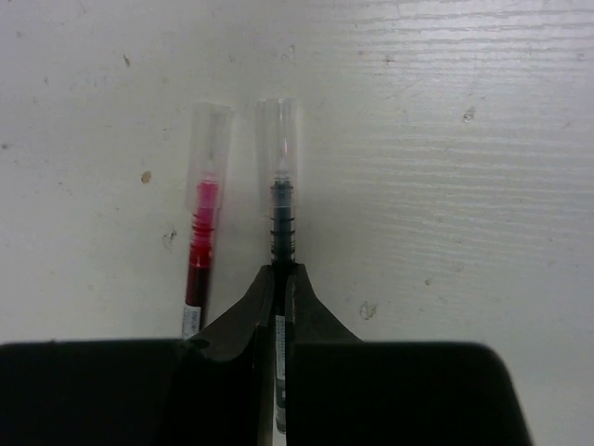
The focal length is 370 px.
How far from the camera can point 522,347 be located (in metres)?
0.143

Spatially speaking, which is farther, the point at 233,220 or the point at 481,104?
the point at 233,220

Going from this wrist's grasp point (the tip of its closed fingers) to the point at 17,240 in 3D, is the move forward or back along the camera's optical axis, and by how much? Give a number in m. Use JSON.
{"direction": "forward", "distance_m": 0.025}

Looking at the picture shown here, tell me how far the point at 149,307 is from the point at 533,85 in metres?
0.177

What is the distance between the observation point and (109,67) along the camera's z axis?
148mm

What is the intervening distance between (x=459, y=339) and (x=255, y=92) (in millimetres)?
126

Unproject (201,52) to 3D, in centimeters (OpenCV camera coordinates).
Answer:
(-3.7, -6.6, 14.0)

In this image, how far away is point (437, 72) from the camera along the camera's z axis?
0.419 feet

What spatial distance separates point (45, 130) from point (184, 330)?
0.107 m

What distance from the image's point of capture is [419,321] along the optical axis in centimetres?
14.8

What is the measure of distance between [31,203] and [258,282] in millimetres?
124

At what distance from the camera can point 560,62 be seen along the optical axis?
0.121 meters

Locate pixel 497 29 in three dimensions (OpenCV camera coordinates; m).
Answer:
(0.067, -0.066, 0.122)

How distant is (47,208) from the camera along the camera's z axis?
167mm

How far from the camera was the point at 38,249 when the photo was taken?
173 millimetres

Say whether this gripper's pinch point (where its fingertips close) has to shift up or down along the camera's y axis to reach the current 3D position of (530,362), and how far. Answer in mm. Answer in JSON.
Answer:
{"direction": "down", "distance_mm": 35}

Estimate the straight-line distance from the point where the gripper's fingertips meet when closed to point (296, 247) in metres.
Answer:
0.011

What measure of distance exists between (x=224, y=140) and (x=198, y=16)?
0.154ft

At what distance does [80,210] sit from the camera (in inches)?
6.47

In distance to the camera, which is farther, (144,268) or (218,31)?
(144,268)

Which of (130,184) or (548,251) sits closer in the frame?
(548,251)

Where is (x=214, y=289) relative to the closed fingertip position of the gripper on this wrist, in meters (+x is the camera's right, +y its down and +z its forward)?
(-0.032, 0.009, 0.012)

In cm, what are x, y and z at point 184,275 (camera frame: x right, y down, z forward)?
(-5.1, 2.2, 16.2)

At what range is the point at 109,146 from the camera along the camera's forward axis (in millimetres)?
155

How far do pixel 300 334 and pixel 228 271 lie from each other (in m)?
0.085
